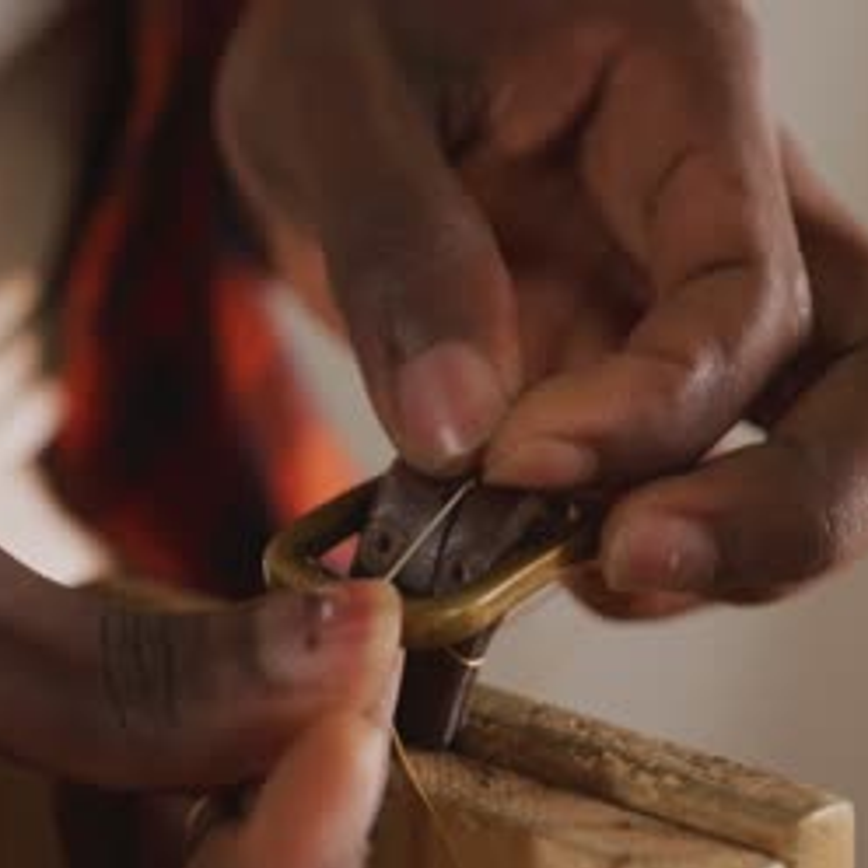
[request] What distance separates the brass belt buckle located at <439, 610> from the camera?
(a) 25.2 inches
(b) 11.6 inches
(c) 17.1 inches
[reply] c
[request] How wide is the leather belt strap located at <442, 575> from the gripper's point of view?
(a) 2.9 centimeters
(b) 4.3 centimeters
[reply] a
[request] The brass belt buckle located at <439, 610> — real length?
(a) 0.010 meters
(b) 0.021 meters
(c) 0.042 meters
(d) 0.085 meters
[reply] c
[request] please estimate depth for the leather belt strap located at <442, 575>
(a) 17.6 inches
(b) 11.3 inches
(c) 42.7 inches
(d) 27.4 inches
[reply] a
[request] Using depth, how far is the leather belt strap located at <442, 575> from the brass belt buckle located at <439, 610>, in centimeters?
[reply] 1.4 centimeters
